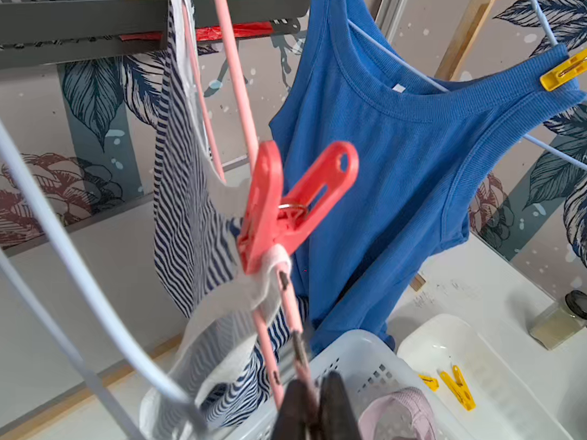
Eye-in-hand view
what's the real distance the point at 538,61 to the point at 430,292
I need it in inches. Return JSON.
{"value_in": 18.4}
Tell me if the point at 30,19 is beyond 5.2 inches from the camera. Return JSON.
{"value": true}
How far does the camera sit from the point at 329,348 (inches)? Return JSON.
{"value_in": 17.1}
